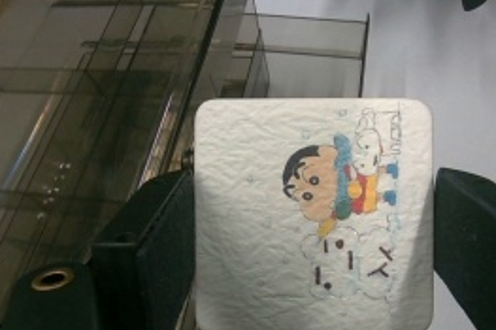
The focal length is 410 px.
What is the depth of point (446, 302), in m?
0.223
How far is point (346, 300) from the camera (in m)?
0.097
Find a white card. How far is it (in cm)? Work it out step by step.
Position in the image: (314, 176)
Endpoints: (197, 216), (430, 216)
Size in pixels = 430 − 197 = 233 px
Physical size ≈ 5.6 cm
Depth = focal length × physical size ÷ size in pixels = 410 × 5.6 ÷ 233 = 9.9 cm
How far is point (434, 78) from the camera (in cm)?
29.4
